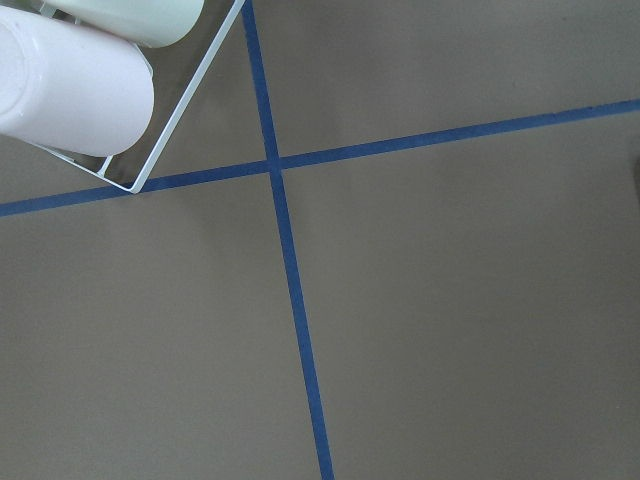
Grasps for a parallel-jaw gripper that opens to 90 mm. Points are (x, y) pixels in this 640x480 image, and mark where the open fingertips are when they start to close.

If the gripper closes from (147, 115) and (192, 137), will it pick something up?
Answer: Yes

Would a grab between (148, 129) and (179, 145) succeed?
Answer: Yes

